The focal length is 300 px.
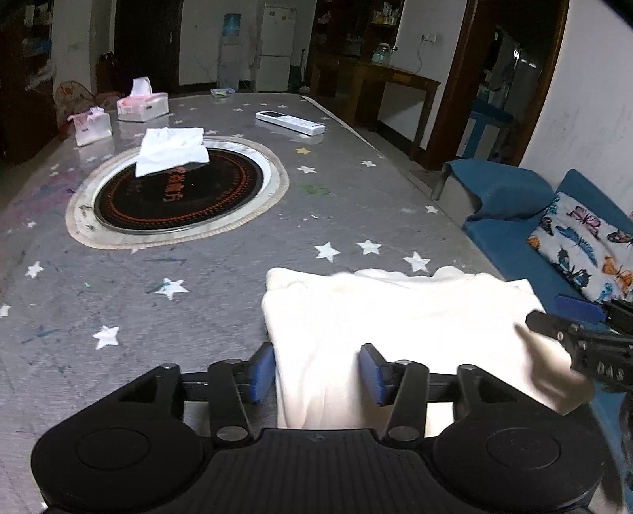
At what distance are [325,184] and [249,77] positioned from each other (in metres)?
4.437

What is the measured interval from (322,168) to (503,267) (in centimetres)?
76.8

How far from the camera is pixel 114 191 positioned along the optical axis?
1.034ft

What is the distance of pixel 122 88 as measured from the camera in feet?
9.185

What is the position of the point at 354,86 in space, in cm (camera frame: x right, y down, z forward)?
(25.1, -132.5, 171.3)

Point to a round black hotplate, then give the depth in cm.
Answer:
[178, 198], 31.8 cm

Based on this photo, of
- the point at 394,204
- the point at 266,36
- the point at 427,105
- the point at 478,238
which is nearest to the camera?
the point at 394,204

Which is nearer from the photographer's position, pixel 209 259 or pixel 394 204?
pixel 209 259

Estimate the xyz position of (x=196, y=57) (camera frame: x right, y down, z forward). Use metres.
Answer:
(-1.799, -3.257, 3.142)

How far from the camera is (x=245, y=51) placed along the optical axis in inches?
129.11

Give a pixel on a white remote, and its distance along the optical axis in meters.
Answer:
(291, 123), 0.515 meters

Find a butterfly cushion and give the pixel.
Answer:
[586, 245]

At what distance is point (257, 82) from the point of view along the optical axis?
11.447 ft

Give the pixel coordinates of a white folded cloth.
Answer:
(170, 152)

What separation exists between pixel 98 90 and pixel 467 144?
14.555 ft

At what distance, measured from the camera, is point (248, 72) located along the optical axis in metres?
3.522

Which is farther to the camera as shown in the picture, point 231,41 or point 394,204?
point 231,41

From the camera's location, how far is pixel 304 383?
0.492 feet

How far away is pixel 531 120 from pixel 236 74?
156.37 inches

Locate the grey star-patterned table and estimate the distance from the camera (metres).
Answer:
[198, 301], 0.214 metres

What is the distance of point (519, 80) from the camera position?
229.9cm

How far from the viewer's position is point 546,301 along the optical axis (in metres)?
0.768

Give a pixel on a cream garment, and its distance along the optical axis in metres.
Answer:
(396, 316), 0.191 metres
